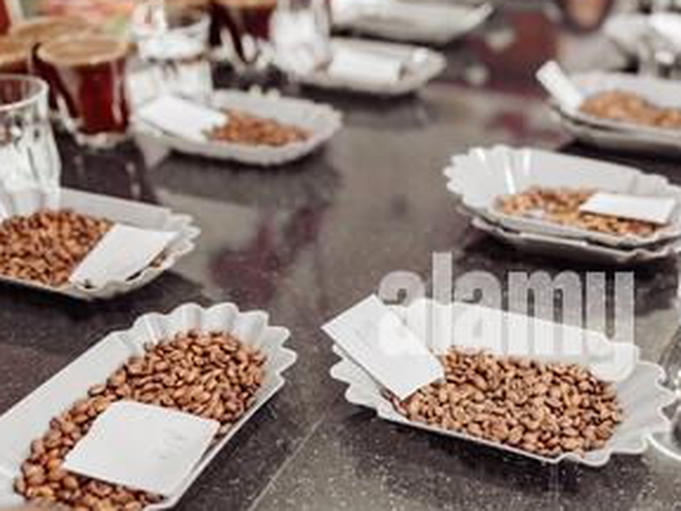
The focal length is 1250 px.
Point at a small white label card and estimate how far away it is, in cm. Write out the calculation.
Location: (143, 445)
Opposite edges: (67, 455), (213, 438)
Size in pixels = √((213 - 67)² + (455 - 438)²) = 147 px
Real size ≈ 7.3 cm
Depth = focal length · real size / size in pixels = 1250 · 7.3 / 147 = 62.1 cm
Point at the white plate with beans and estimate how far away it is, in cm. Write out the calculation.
Location: (523, 386)
Opposite edges: (336, 353), (667, 405)
Size in pixels = √((667 - 336)² + (405 - 353)²) = 335 px
Real size ≈ 17.9 cm
Depth = focal length · real size / size in pixels = 1250 · 17.9 / 335 = 66.8 cm
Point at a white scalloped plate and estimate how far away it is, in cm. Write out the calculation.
Location: (537, 346)
Opposite edges: (334, 348), (675, 398)
Size in pixels = √((675 - 334)² + (398 - 348)²) = 345 px
Real size ≈ 18.9 cm
Depth = focal length · real size / size in pixels = 1250 · 18.9 / 345 = 68.5 cm
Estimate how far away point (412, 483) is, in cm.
64.1
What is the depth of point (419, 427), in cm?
64.7
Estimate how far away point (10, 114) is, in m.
0.839
